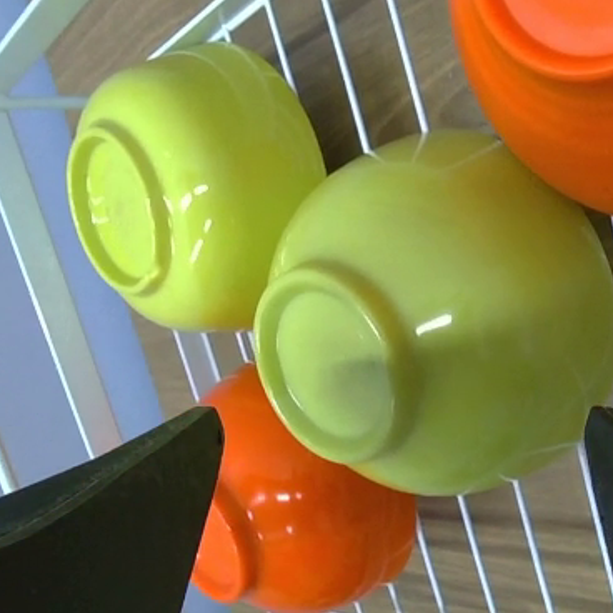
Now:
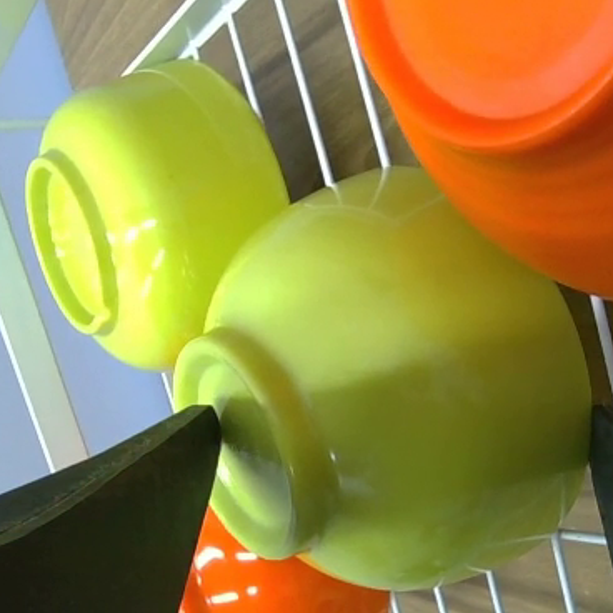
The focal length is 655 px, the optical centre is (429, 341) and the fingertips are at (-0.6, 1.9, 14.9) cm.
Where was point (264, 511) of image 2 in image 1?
[347, 424]
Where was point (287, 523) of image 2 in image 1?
[374, 430]
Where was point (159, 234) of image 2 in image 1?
[210, 198]
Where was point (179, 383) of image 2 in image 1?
[258, 322]
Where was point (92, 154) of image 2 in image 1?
[147, 122]
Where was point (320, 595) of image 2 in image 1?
[351, 530]
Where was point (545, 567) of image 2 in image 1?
[570, 498]
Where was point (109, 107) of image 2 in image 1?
[159, 80]
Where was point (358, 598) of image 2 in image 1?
[382, 535]
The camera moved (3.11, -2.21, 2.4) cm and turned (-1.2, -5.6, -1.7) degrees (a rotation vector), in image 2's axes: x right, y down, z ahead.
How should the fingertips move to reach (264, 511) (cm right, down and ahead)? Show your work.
In image 1: (347, 424)
Lens distortion: small
Corrected for the turn = (347, 424) rotated by (1.2, 5.6, 1.7) degrees = (409, 408)
Disparity in x = 409 − 264 = 145 px
Pixels from centre = 409 − 429 = -20 px
Depth = (focal length × move right − pixels from centre × move ahead) ÷ disparity = (655 × 3.11 − (-20) × 2.4) ÷ 145 = (2037.05 − (-48)) ÷ 145 = 2085.05 ÷ 145 = 14.4 cm
Right of the camera = (x − centre x) × depth ÷ focal length = (264 − 429) × 14.4 ÷ 655 = -3.6 cm
Down from the camera = (y − centre y) × depth ÷ focal length = (511 − 341) × 14.4 ÷ 655 = 3.7 cm
Offset = (right, down, depth) − fingertips = (-3.6, 3.7, 14.4) − (-0.6, 1.9, 14.9) = (-3.0, 1.8, -0.5) cm
Would the fingertips close on that exact spot? maybe
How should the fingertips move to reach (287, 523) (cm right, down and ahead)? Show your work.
In image 1: (374, 430)
Lens distortion: small
Corrected for the turn = (374, 430) rotated by (1.2, 5.6, 1.7) degrees = (436, 415)
Disparity in x = 436 − 287 = 149 px
Pixels from centre = 436 − 429 = 7 px
Depth = (focal length × move right − pixels from centre × move ahead) ÷ disparity = (655 × 3.11 − 7 × 2.4) ÷ 149 = (2037.05 − 16.8) ÷ 149 = 2020.25 ÷ 149 = 13.6 cm
Right of the camera = (x − centre x) × depth ÷ focal length = (287 − 429) × 13.6 ÷ 655 = -2.9 cm
Down from the camera = (y − centre y) × depth ÷ focal length = (523 − 341) × 13.6 ÷ 655 = 3.8 cm
Offset = (right, down, depth) − fingertips = (-2.9, 3.8, 13.6) − (-0.6, 1.9, 14.9) = (-2.3, 1.9, -1.3) cm
Would the fingertips close on that exact spot? maybe
